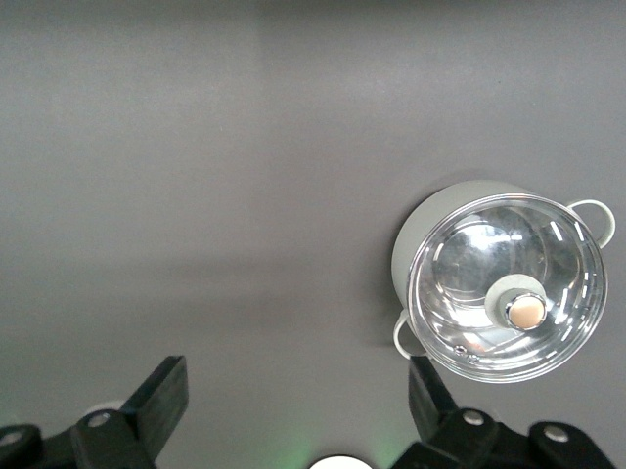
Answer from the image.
Work out how far the surface at (x=204, y=103) is from the camera's viewpoint. Measure in cm. Tell me briefly. -> 55.2 cm.
I want to know how far the surface at (x=84, y=228) is from the camera. Measure in cm. Tell me briefly. -> The camera is 60.7 cm from the surface at (x=84, y=228).
Figure out whether the surface at (x=256, y=447) or the surface at (x=509, y=133) is nearer the camera. Tell me briefly. -> The surface at (x=509, y=133).
Between the surface at (x=566, y=430) and the surface at (x=407, y=266), which is further from where the shot was taken? Tell me briefly. -> It's the surface at (x=407, y=266).
What's the depth to the surface at (x=594, y=219)? Measure in cm. Tell me briefly. -> 56.2 cm from the camera.
